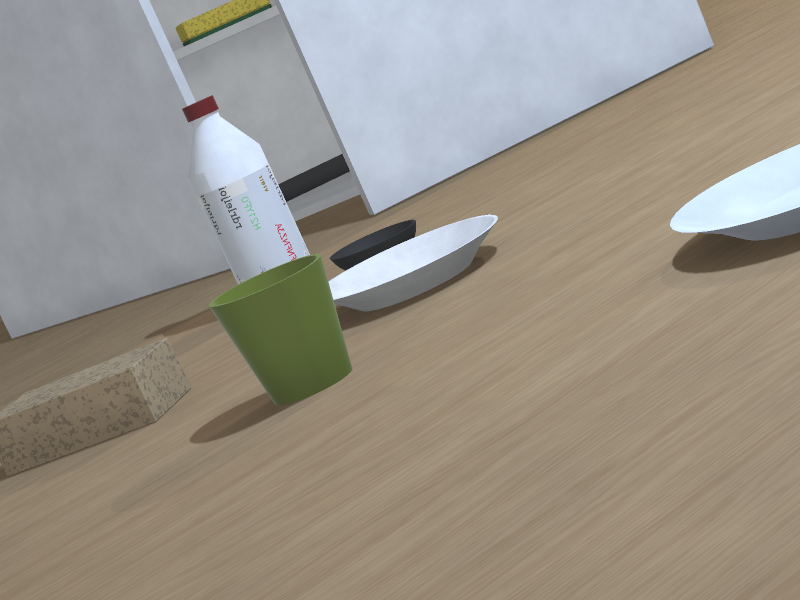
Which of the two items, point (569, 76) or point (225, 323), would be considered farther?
point (569, 76)

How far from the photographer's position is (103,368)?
1292 millimetres

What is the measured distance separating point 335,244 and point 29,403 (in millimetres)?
517

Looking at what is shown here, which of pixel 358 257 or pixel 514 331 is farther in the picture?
pixel 358 257

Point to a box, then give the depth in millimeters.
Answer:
(90, 406), 1254 millimeters

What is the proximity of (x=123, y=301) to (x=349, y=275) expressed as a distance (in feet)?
2.27

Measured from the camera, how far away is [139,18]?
182.2 cm

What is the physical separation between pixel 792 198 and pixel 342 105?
820mm

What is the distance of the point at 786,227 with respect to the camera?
0.96 metres

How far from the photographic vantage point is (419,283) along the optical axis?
127.2 centimetres

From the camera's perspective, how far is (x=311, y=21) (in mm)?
1782

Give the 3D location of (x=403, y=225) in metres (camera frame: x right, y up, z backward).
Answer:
(0.003, 0.064, -1.504)

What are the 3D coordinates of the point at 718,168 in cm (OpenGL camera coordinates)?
(22.7, 9.4, -125.6)

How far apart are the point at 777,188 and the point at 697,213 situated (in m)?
0.06

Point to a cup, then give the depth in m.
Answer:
[287, 329], 1.093 m

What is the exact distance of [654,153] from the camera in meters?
1.44

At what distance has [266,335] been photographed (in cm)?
109.5

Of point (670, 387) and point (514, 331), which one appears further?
point (514, 331)

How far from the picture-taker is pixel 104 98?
6.228 ft
